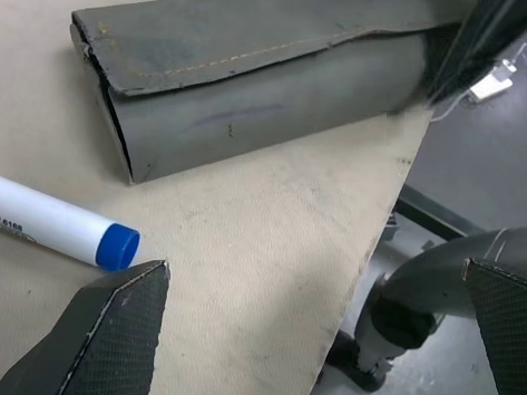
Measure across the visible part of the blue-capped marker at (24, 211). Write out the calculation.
True size ≈ 1.3 cm
Opposite edges: (16, 236), (33, 190)
Size in the image = √((33 - 16)² + (236 - 190)²) = 49 px
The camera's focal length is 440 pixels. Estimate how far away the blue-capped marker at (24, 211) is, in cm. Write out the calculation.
Distance = focal length · true size / size in the image = 440 · 1.3 / 49 = 11.7 cm
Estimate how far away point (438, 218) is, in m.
0.973
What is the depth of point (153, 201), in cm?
13.8
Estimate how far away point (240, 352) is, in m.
0.122
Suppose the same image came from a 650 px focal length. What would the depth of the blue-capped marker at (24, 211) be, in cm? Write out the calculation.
Distance = focal length · true size / size in the image = 650 · 1.3 / 49 = 17.2 cm
